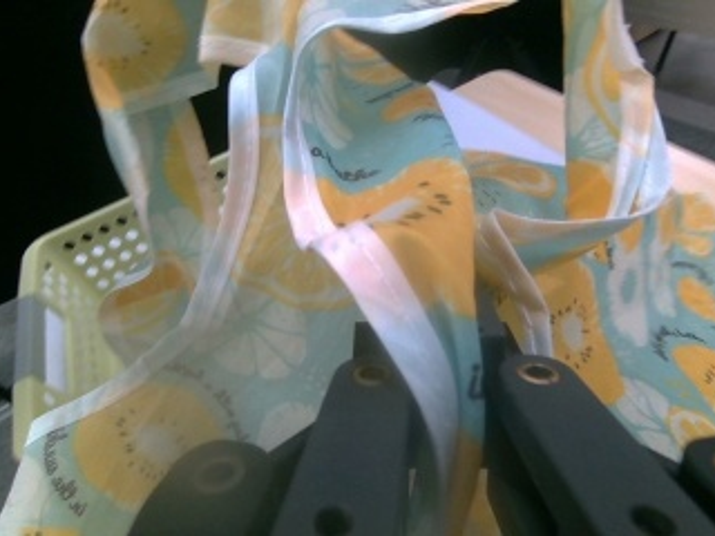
Looking through the camera, the spot at (557, 396) is about 2.6 in away.
Looking at the spot at (34, 405) and the spot at (506, 405), the one further back is the spot at (34, 405).
The distance separating the spot at (385, 407) and the spot at (557, 396) is roughly 1.0 in.
From the lens, the spot at (1, 429) is about 45.7 in away.
